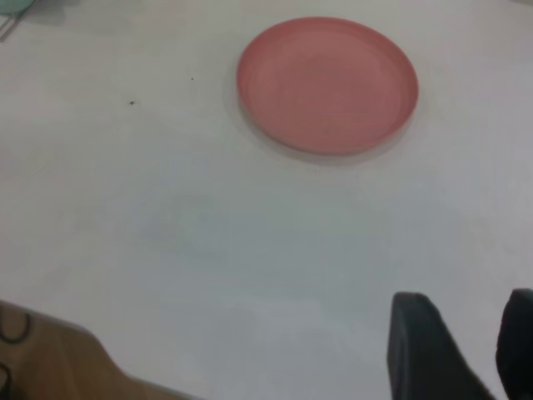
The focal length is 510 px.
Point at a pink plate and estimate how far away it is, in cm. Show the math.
Location: (328, 87)
Opposite edges: (238, 86), (417, 86)
Size in pixels = 417 - 238 = 179 px
Real size ~ 20.3 cm
Distance from the camera = focal length * real size / size in pixels = 510 * 20.3 / 179 = 57.8 cm
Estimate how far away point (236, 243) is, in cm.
48.2
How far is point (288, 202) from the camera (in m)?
0.508
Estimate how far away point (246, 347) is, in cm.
43.1
